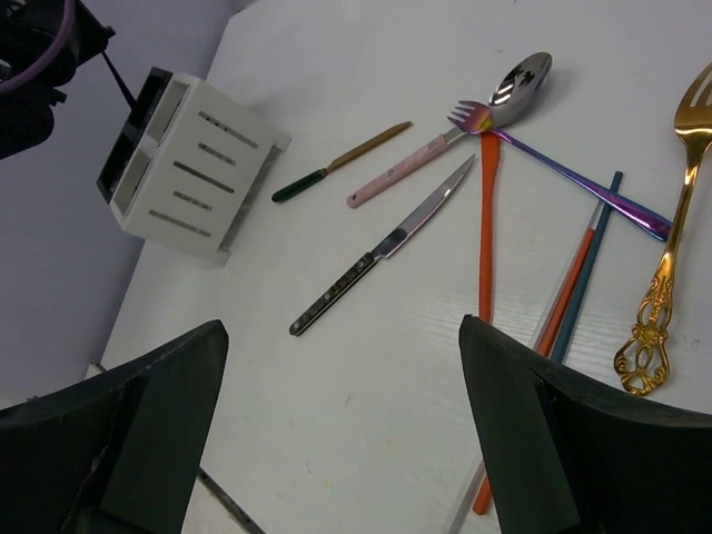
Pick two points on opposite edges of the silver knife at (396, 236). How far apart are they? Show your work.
Real size ≈ 21.8 cm
Edges: (292, 334), (467, 172)
Size in pixels = sqrt((467 - 292)^2 + (334 - 172)^2) = 238 px
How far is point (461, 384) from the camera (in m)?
0.30
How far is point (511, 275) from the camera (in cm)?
29.8
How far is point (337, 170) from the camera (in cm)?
46.5
